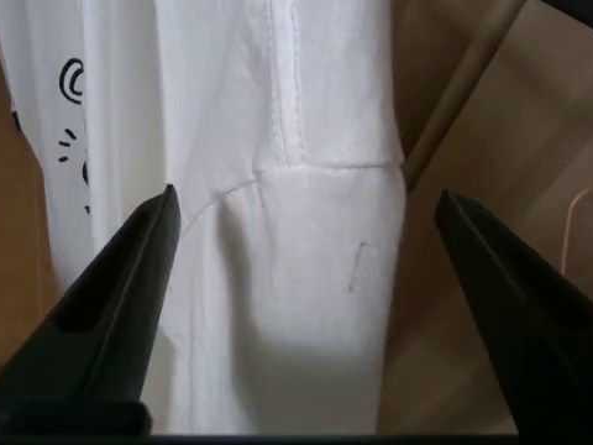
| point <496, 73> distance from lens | 59.5 centimetres |
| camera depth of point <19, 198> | 126.9 centimetres |
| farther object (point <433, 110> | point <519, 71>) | Point <433, 110> |
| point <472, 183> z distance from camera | 67.5 centimetres |
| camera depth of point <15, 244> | 116.2 centimetres |
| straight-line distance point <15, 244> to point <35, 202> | 17.1 centimetres |
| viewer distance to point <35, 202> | 126.9 centimetres |
